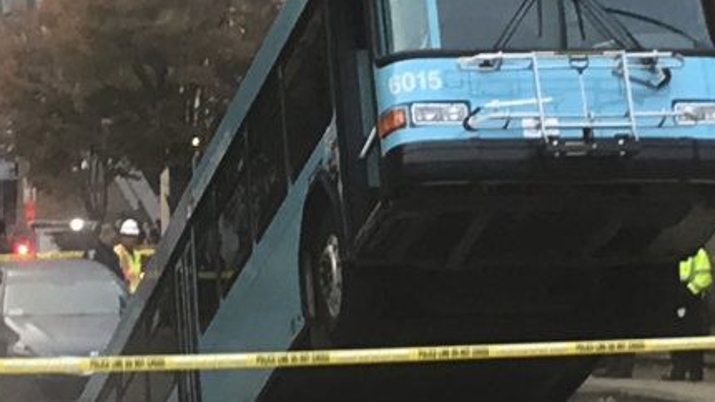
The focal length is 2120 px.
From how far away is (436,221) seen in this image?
1250 cm

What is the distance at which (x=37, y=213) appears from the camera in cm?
7351

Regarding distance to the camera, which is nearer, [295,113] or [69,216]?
[295,113]

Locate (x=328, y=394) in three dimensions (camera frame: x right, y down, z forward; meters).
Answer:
(-0.20, 1.34, 14.71)

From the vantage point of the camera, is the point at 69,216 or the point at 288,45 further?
the point at 69,216

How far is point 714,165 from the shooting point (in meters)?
12.3

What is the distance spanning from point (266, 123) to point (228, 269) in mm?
1388

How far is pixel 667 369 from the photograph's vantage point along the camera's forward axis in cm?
2590

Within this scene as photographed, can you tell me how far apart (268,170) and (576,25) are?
292 centimetres

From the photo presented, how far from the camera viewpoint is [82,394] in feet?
64.8

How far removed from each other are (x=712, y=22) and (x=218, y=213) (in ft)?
14.5

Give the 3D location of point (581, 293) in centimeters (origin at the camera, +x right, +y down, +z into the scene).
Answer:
(147, 60, 1397)

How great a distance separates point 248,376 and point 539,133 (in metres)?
3.88

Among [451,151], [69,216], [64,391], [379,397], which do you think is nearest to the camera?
[451,151]

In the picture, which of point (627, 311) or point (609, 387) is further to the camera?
point (609, 387)

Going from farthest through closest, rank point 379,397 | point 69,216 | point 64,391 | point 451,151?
point 69,216 → point 64,391 → point 379,397 → point 451,151

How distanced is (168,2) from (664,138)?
1517 inches

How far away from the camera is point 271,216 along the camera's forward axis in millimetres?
14458

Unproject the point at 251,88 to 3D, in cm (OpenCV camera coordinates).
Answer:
(-74, -79, 1483)

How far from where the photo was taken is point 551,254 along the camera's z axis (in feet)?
43.3

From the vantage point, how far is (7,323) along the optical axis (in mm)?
20843

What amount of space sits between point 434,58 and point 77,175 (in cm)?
4767

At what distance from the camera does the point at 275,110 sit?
1438 centimetres
